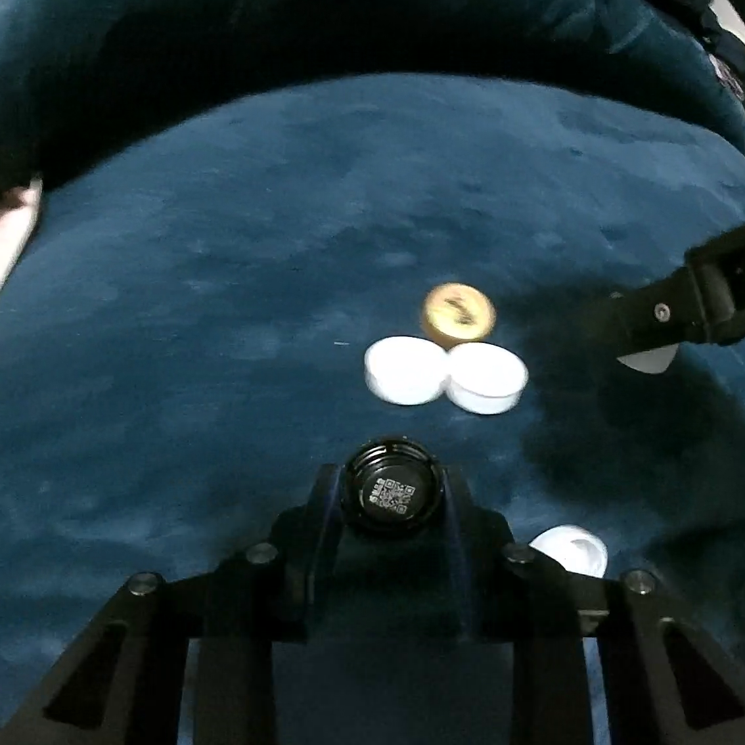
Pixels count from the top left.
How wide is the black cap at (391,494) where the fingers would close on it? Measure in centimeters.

Approximately 2.8 cm.

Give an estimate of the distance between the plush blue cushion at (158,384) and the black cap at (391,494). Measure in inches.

Approximately 4.6 in.

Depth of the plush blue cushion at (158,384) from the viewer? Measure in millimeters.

Approximately 157 mm.

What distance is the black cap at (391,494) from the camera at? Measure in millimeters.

Approximately 117 mm.

